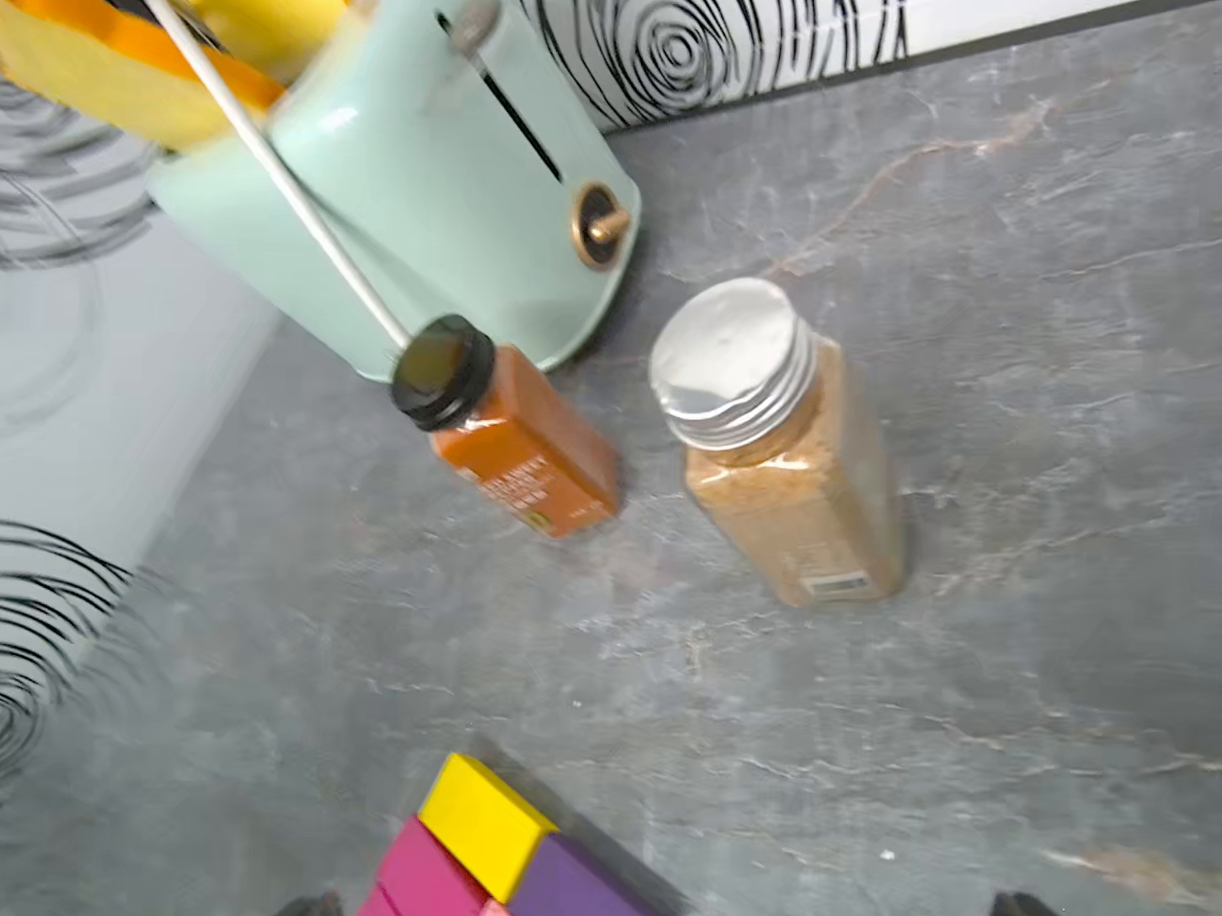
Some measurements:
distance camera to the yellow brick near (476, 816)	27.7 cm
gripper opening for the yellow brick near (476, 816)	3.5 cm
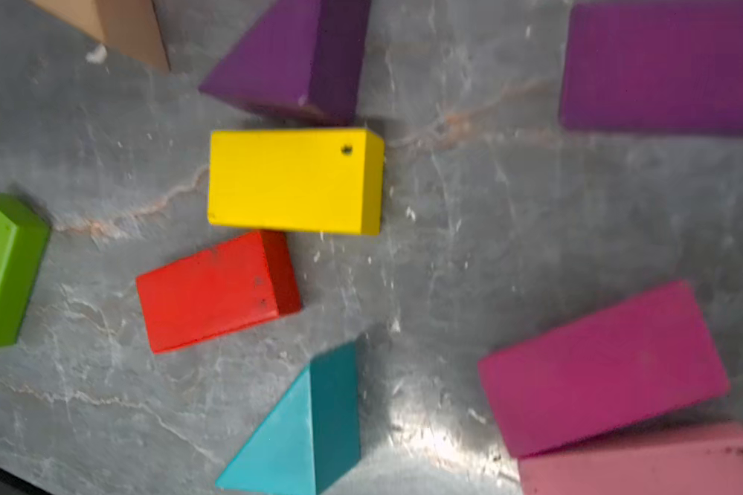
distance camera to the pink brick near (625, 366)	13.4 cm
